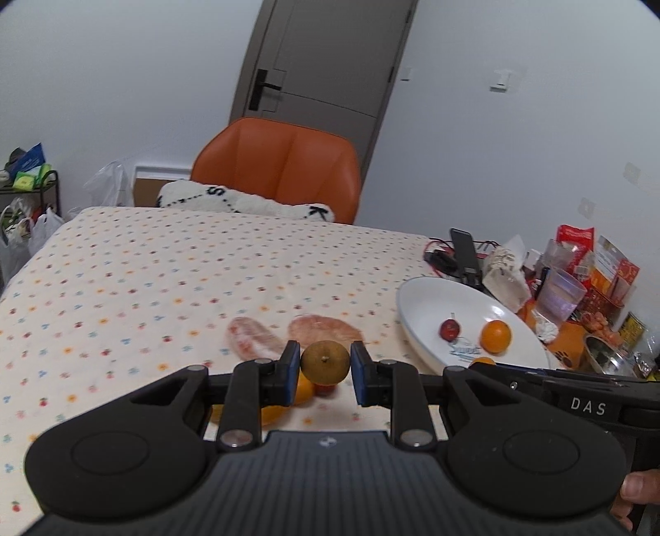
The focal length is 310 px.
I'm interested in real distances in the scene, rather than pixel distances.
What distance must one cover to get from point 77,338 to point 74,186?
1.709m

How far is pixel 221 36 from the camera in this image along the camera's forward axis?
114.9 centimetres

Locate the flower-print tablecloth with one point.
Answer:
[144, 280]

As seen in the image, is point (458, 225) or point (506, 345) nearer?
point (506, 345)

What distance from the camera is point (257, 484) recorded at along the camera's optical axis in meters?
0.045

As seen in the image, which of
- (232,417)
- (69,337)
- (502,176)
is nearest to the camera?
(232,417)

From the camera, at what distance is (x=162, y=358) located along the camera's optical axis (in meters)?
0.212

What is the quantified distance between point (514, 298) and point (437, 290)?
7.64 inches

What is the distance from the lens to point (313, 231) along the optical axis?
52.6 cm

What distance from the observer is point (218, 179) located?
2.559ft

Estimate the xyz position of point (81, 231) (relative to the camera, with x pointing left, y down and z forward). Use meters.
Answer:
(0.346, -0.062, 0.324)

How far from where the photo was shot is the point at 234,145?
0.781 metres

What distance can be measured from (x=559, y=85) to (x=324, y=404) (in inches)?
46.77

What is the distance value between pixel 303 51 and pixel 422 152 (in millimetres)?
848

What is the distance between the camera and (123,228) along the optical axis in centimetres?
36.5

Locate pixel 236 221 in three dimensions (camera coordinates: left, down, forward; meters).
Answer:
(0.150, -0.089, 0.484)

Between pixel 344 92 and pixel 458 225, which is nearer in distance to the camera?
pixel 458 225

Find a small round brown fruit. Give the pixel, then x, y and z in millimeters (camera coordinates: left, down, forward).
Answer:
(325, 362), at (1, 41, 140)

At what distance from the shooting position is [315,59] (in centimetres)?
137.6
